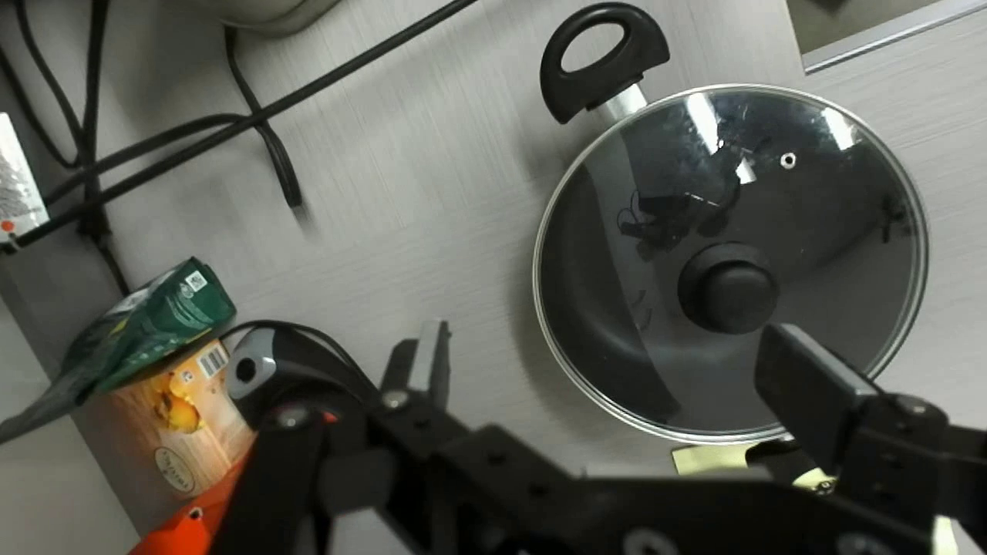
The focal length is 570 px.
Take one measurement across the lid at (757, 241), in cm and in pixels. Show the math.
True size ≈ 25.6 cm
Opposite edges: (558, 362), (897, 158)
Size in pixels = √((897 - 558)² + (362 - 158)²) = 396 px
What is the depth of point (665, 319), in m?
0.417
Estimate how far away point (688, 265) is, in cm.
37.8
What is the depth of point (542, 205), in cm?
50.9
